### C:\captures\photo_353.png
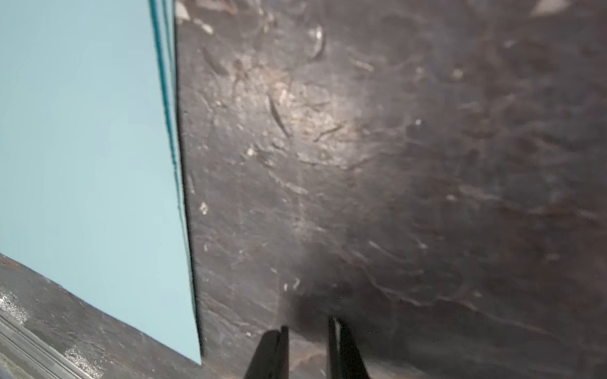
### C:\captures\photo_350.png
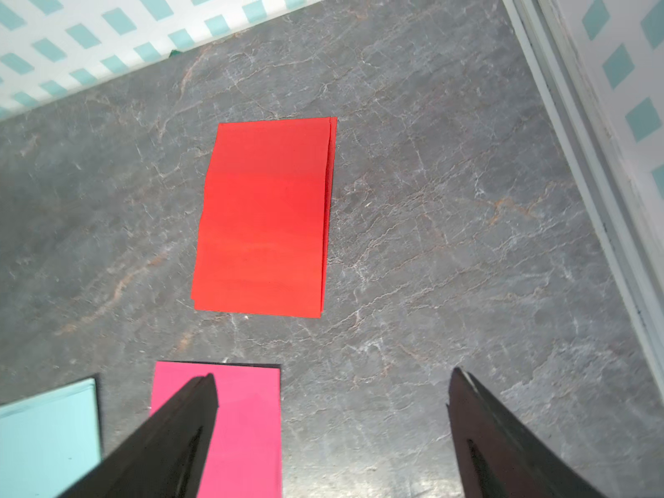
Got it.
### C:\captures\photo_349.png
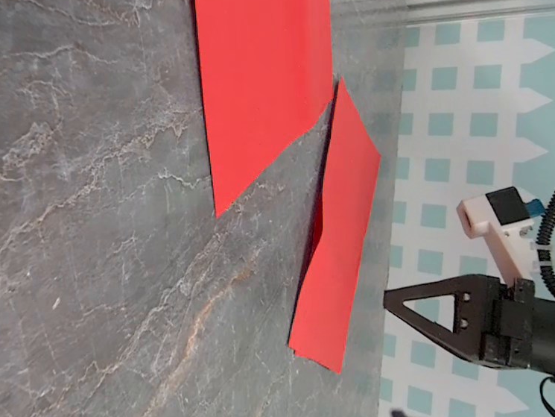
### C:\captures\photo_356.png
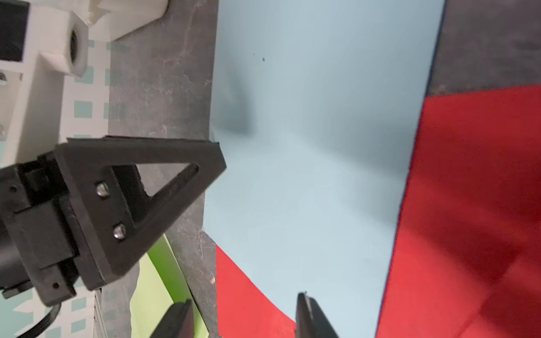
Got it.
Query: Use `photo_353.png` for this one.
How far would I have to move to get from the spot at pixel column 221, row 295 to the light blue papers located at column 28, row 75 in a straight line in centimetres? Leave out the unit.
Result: 8.3
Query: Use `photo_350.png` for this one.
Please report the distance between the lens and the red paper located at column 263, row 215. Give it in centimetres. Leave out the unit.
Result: 32.1
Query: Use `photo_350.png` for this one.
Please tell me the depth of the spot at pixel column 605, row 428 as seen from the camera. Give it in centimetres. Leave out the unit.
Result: 23.4
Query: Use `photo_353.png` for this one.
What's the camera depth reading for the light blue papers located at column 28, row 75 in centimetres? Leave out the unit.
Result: 9.8
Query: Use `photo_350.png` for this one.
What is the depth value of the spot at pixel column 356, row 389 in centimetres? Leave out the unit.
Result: 27.2
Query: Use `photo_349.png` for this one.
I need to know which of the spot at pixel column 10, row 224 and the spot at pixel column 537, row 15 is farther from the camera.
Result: spot at pixel column 537, row 15
